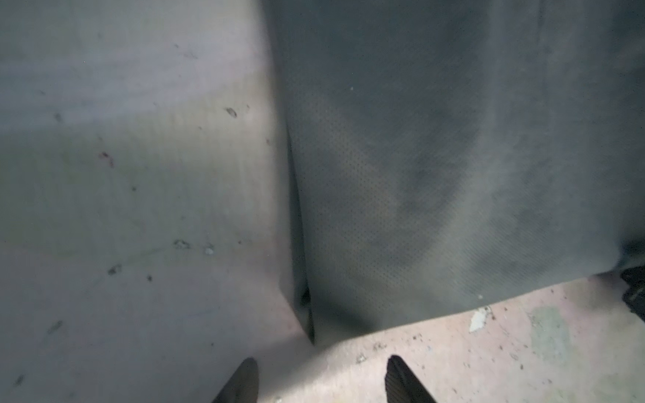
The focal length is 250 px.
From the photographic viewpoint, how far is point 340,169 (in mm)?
99

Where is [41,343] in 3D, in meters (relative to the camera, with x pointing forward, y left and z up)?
(0.075, 0.090, -0.042)

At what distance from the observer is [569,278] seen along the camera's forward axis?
0.499 ft

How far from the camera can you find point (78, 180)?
8.0 centimetres

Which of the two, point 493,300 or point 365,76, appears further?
point 493,300

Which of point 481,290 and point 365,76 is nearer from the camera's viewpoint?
point 365,76

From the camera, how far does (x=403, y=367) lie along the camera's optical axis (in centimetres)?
7.9

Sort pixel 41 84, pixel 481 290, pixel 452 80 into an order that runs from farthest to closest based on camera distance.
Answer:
pixel 481 290, pixel 452 80, pixel 41 84

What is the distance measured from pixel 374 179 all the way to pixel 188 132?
0.233 ft

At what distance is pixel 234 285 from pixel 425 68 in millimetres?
110

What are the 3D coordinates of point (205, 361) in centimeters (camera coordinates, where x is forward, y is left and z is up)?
(8.8, 4.4, -5.6)

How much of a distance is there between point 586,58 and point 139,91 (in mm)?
202

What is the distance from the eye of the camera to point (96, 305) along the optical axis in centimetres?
8.0

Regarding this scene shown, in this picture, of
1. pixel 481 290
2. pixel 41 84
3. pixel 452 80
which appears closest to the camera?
pixel 41 84

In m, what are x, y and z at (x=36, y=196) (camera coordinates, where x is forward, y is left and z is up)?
(0.076, 0.089, 0.002)

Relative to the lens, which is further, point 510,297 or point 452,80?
point 510,297

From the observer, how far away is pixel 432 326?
125mm

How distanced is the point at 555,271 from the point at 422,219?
110 mm

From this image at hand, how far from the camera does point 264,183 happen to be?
0.10 metres

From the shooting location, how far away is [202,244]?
91 mm

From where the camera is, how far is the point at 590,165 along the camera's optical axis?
0.14m

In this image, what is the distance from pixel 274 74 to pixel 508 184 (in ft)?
0.38

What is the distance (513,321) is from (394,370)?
11.7 cm
